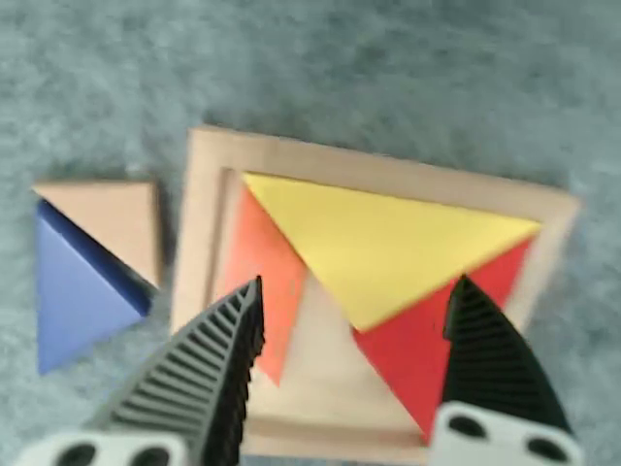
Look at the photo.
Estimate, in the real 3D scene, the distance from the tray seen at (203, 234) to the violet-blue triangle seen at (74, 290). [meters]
Best guess: 0.045m.

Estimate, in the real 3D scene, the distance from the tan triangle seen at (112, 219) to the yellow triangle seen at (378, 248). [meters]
Best guess: 0.081m.

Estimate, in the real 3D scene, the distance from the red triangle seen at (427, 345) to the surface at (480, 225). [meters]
Best guess: 0.046m.

